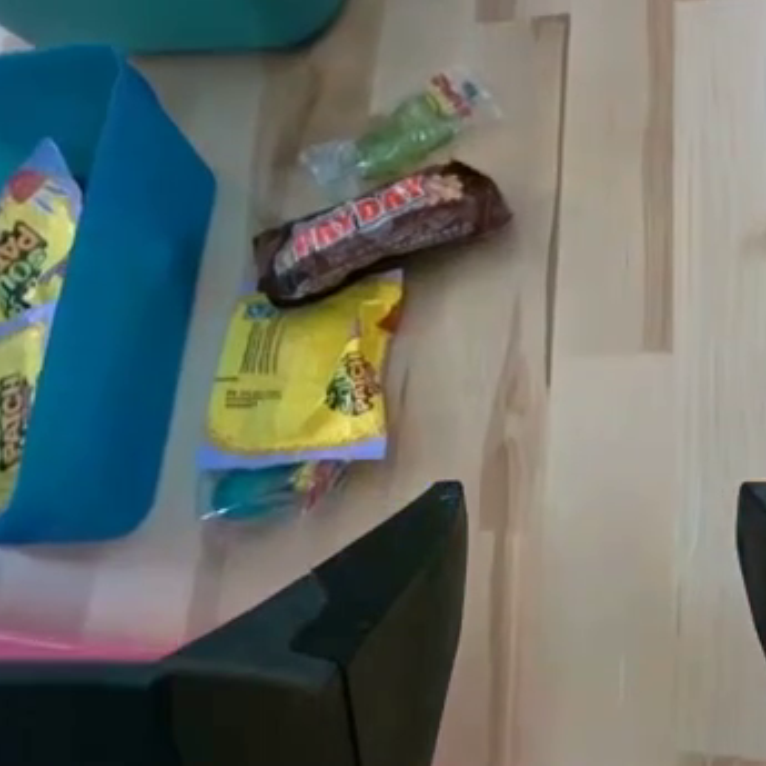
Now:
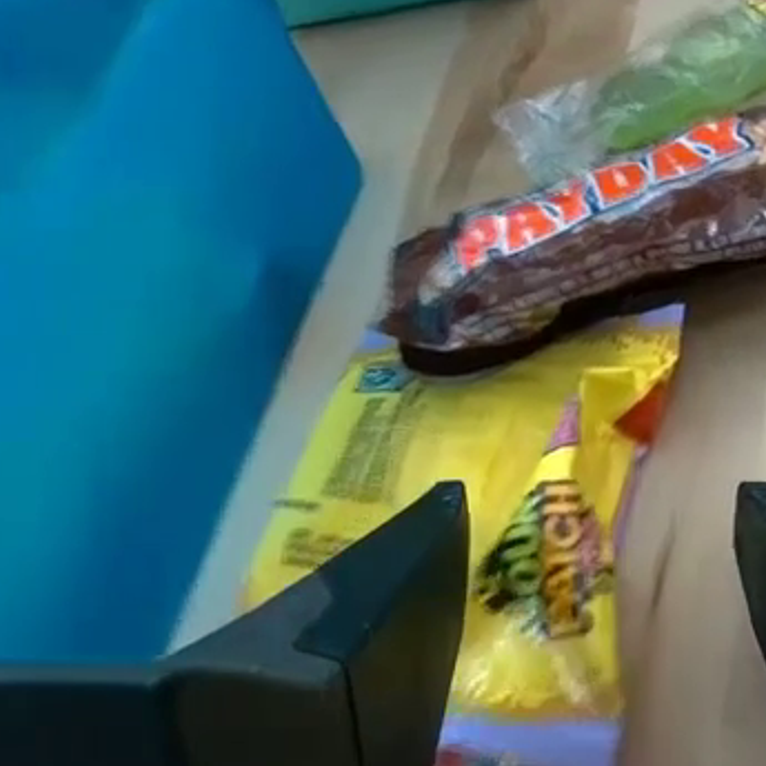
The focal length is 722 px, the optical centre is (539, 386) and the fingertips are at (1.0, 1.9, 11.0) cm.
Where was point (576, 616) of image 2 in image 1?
[366, 403]
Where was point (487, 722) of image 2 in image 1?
[336, 448]
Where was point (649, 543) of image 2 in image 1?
[398, 373]
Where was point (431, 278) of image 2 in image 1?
[280, 260]
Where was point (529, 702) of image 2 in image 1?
[353, 438]
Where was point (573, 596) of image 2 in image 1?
[364, 396]
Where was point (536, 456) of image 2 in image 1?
[343, 343]
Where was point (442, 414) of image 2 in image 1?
[294, 327]
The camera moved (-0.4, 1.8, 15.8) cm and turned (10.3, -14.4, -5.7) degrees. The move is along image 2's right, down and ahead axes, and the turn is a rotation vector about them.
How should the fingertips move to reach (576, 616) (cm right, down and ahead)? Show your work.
In image 1: (366, 403)
Lens distortion: small
With the camera's turn undone = (366, 403) rotated by (-10.3, 14.4, 5.7) degrees = (542, 525)
Disparity in y = 525 - 616 = -91 px
Pixels from centre = 525 - 386 = 139 px
Depth = (focal length * move down - pixels from centre * move ahead) / disparity = (722 * 1.8 - 139 * 15.8) / (-91) = (1299.6 - 2196.2) / (-91) = -896.6 / (-91) = 9.9 cm
Right of the camera = (x - centre x) * depth / focal length = (576 - 539) * 9.9 / 722 = 0.5 cm
Down from the camera = (y - centre y) * depth / focal length = (616 - 386) * 9.9 / 722 = 3.2 cm
Offset = (right, down, depth) - fingertips = (0.5, 3.2, 9.9) - (1.0, 1.9, 11.0) = (-0.5, 1.3, -1.1) cm
Between the fingers? yes
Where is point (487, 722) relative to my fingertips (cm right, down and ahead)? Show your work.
In image 1: (336, 448)
Lens distortion: small
With the camera's turn undone = (336, 448) rotated by (-10.3, 14.4, 5.7) degrees = (508, 566)
Disparity in y = 566 - 722 = -156 px
Pixels from centre = 566 - 386 = 180 px
Depth = (focal length * move down - pixels from centre * move ahead) / disparity = (722 * 1.8 - 180 * 15.8) / (-156) = (1299.6 - 2844) / (-156) = -1544.4 / (-156) = 9.9 cm
Right of the camera = (x - centre x) * depth / focal length = (487 - 539) * 9.9 / 722 = -0.7 cm
Down from the camera = (y - centre y) * depth / focal length = (722 - 386) * 9.9 / 722 = 4.6 cm
Offset = (right, down, depth) - fingertips = (-0.7, 4.6, 9.9) - (1.0, 1.9, 11.0) = (-1.7, 2.7, -1.1) cm
Between the fingers? no
